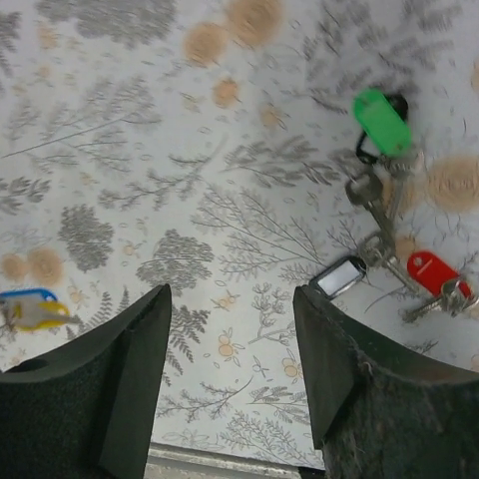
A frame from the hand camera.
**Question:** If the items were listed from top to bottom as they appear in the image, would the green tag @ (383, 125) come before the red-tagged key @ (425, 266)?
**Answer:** Yes

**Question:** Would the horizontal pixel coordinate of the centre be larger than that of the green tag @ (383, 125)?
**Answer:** No

